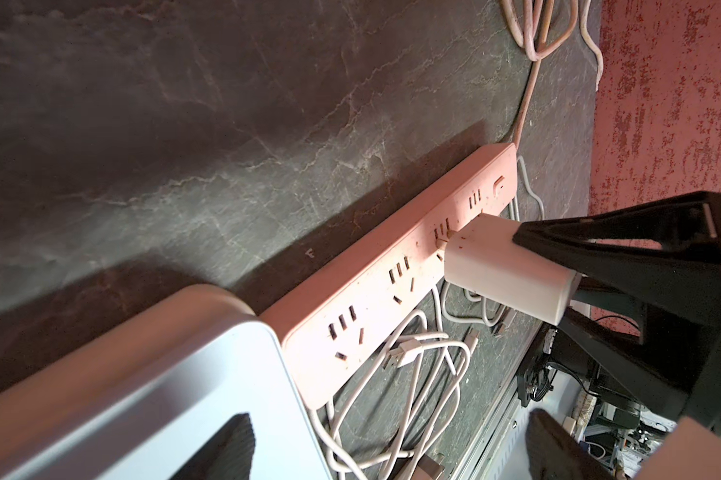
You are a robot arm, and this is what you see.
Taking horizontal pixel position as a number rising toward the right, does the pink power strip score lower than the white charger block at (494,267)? yes
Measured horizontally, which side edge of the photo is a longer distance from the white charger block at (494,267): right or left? left
